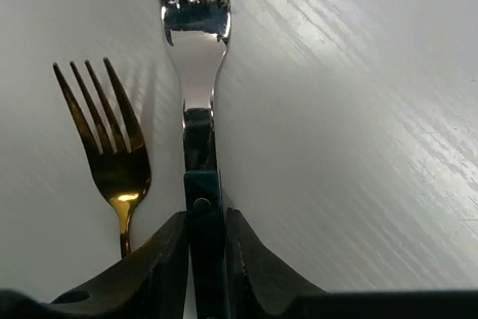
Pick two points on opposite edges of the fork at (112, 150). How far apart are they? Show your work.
True size ≈ 2.2 cm
Edge pixels: (88, 160), (143, 140)
Size in the image = √((143 − 88)² + (160 − 140)²) = 59 px
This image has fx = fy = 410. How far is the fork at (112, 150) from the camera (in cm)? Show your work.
Depth = focal length × true size / size in the image = 410 × 2.2 / 59 = 15.3 cm
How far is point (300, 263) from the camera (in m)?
0.15
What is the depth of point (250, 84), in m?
0.14
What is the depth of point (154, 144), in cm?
14.8
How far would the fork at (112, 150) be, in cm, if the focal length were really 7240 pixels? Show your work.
Depth = focal length × true size / size in the image = 7240 × 2.2 / 59 = 270.0 cm
